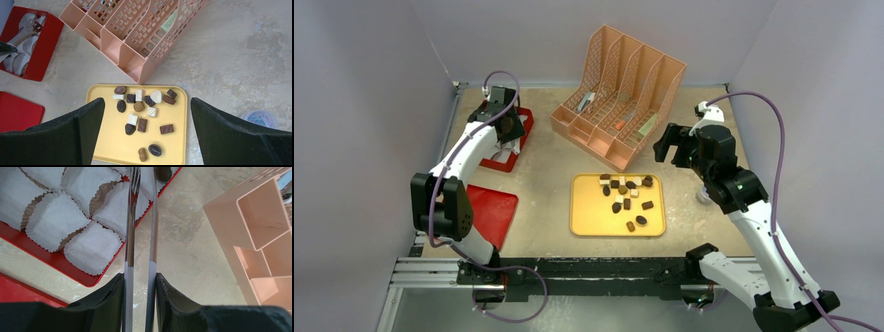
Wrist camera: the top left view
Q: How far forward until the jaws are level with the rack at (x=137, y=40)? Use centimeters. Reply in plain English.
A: That'd be 27.9 cm.
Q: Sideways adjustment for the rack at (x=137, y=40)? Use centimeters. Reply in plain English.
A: Around 3.0 cm left.
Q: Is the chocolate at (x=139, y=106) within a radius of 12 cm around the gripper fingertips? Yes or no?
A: no
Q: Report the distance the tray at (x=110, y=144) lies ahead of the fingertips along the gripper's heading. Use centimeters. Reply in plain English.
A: 5.5 cm more.
